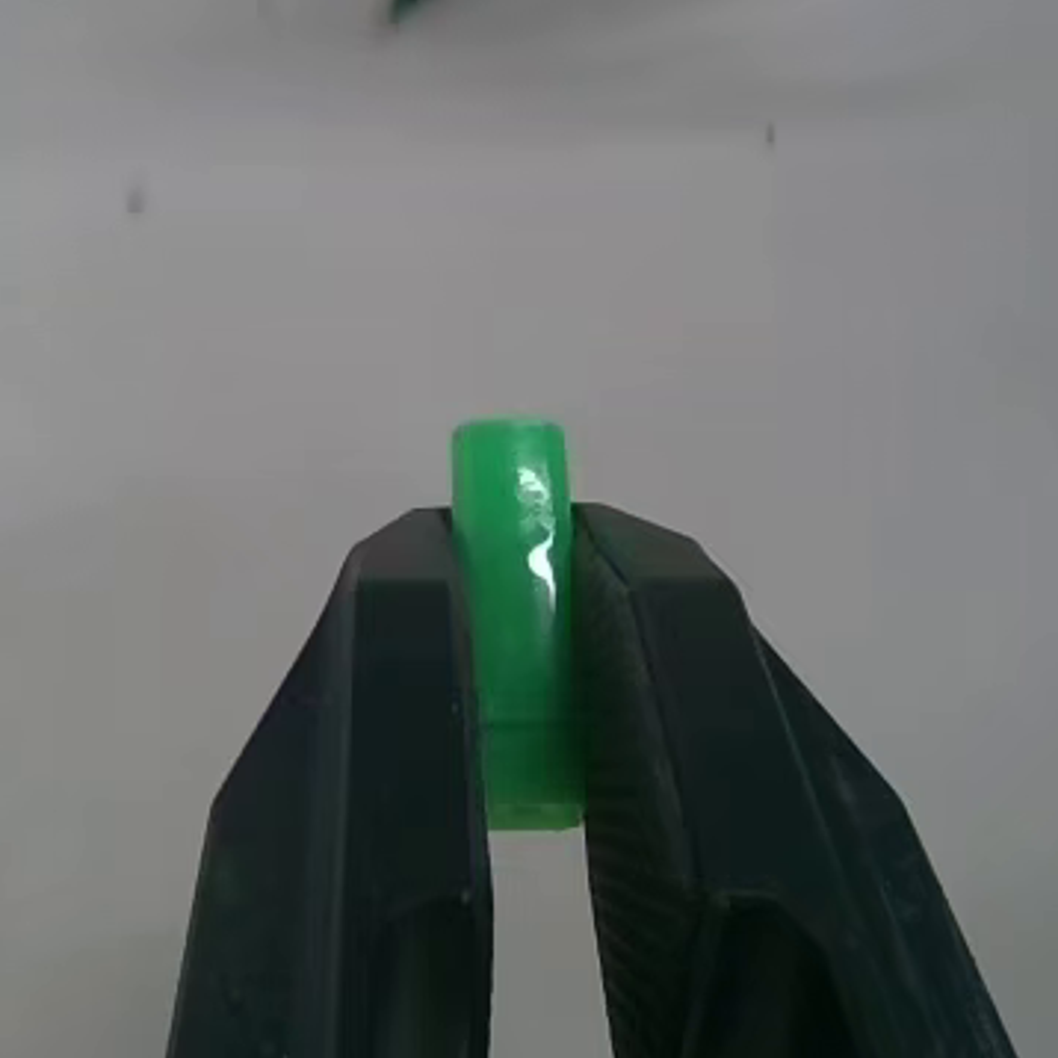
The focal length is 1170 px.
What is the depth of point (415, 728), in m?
0.067
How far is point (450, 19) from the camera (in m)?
0.252
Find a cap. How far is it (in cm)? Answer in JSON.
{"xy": [512, 586], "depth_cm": 9.0}
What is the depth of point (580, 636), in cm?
8.8
